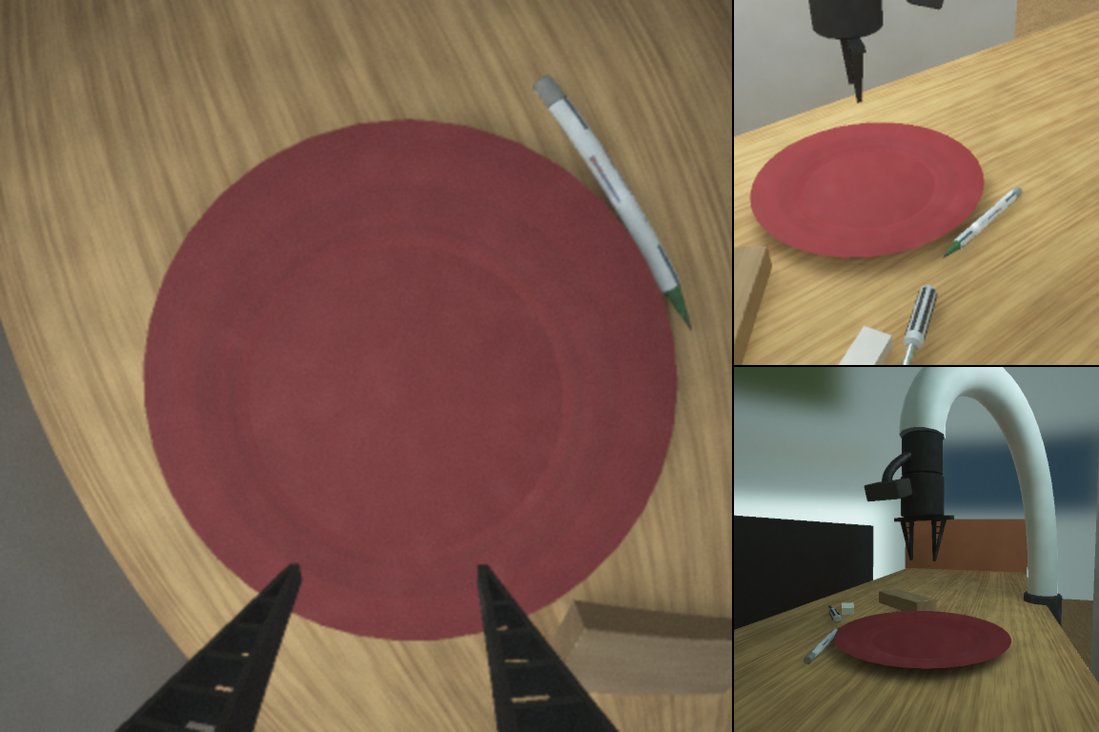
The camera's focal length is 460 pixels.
The axial distance from the jaws to the block at (x=652, y=650) is 94 mm.
Judging by the wrist camera, the tool tip reaches alignment with the block at (x=652, y=650) by moving down.
The arm's lateral step to align the jaws with the block at (x=652, y=650) is 143 mm right.
